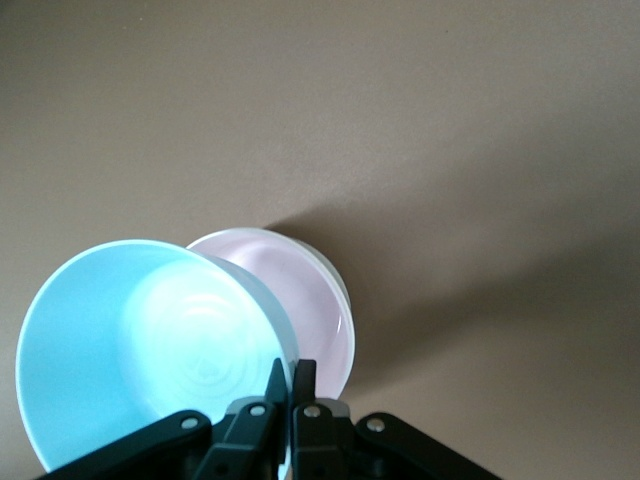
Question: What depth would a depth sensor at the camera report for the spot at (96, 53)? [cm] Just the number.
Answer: 27.5

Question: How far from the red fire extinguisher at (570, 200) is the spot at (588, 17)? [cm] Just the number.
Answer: no red fire extinguisher visible

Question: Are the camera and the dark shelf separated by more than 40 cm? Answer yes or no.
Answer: dark shelf not visible

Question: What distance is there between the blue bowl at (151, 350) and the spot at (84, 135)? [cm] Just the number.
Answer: 19.0

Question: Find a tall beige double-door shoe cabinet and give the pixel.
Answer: not found

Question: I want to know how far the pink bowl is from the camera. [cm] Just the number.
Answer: 24.9

